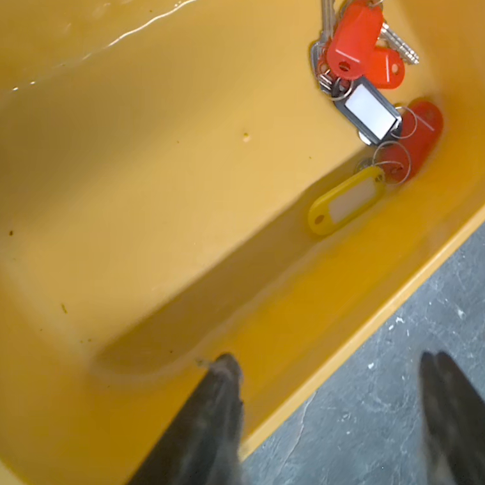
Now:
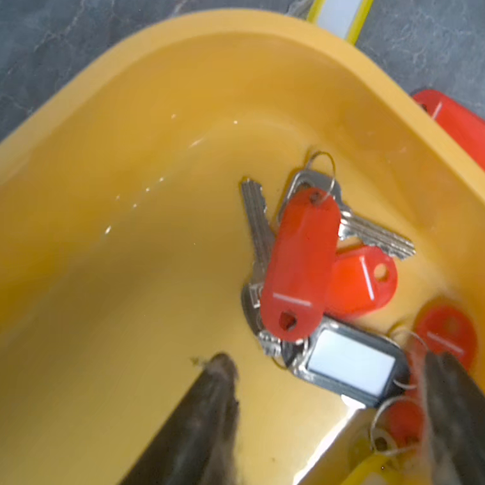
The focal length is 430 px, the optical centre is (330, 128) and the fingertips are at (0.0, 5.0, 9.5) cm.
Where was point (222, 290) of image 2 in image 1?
[297, 42]
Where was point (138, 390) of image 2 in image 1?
[235, 83]
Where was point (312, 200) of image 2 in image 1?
[367, 4]
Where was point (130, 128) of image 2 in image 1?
out of view
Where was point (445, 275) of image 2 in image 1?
[433, 82]
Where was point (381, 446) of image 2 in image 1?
[377, 167]
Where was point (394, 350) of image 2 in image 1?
[397, 114]
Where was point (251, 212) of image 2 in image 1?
[324, 0]
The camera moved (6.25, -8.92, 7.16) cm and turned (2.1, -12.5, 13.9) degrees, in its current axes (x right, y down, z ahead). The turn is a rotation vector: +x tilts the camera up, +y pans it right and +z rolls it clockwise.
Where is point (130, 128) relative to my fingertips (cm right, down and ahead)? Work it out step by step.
Match in image 1: out of view, so can't triangulate
Depth ≈ 12.1 cm
Right of the camera = (x - centre x) · depth / focal length = (130 - 330) · 12.1 / 430 = -5.6 cm
Down from the camera = (y - centre y) · depth / focal length = (128 - 128) · 12.1 / 430 = 0.0 cm
From the fingertips = (right, down, depth) - fingertips = (-5.6, 0.0, 12.1) - (0.0, 5.0, 9.5) = (-5.6, -5.0, 2.6) cm
Between the fingers? no
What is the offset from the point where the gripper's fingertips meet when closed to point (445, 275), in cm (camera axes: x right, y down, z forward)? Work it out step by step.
Match in image 1: (433, 82)
Lens distortion: small
Corrected for the turn = (433, 82) rotated by (-2.1, 12.5, -13.9) degrees = (524, 58)
Shift in y = 58 - 275 = -217 px
Pixels from centre = 58 - 128 = -70 px
Depth = (focal length · move down - pixels from centre · move ahead) / shift = (430 · (-8.92) - (-70) · 7.16) / (-217) = (-3835.6 - (-501.2)) / (-217) = -3334.4 / (-217) = 15.4 cm
Right of the camera ≈ 4.1 cm
Down from the camera ≈ 4.9 cm
From the fingertips = (right, down, depth) - fingertips = (4.1, 4.9, 15.4) - (0.0, 5.0, 9.5) = (4.1, -0.1, 5.9) cm
Between the fingers? no
